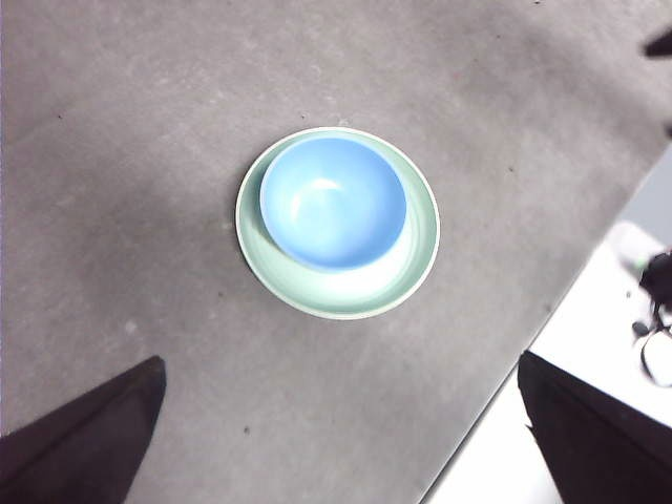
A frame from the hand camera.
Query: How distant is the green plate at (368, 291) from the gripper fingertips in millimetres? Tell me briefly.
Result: Around 346 mm to the green plate.
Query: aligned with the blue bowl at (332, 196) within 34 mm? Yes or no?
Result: no
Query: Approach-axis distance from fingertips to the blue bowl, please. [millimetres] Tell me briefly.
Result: 374 mm forward.
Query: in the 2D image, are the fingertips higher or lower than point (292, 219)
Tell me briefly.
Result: The fingertips are lower in the 2D image.
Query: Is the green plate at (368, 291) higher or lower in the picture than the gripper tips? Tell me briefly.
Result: In the picture, the green plate at (368, 291) appears higher than the gripper tips.
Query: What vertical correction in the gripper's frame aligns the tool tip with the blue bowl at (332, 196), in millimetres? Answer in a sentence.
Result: The gripper should go 46 mm down.
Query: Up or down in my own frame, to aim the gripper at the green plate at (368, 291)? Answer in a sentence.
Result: You'd move down.
